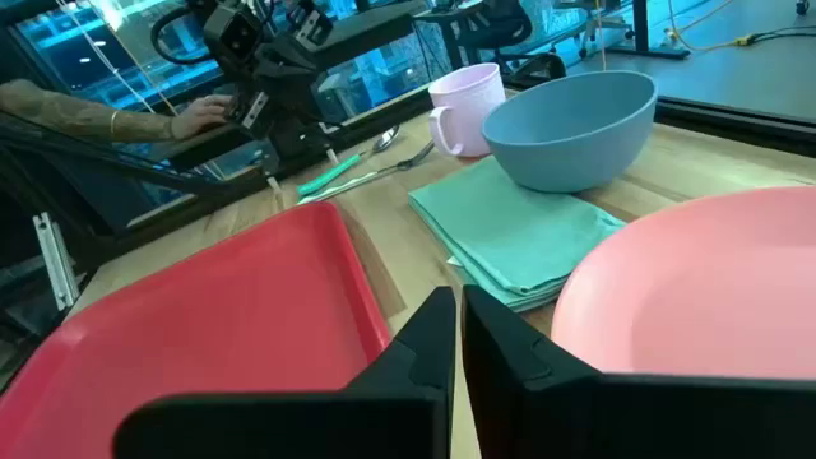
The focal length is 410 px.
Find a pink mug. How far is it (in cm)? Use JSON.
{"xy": [468, 91], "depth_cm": 44.4}
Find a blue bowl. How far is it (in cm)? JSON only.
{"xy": [559, 160], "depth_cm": 32.3}
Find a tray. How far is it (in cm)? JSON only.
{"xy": [253, 319], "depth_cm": 38.0}
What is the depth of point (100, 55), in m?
3.093
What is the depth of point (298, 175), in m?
0.683
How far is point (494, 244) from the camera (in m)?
0.335
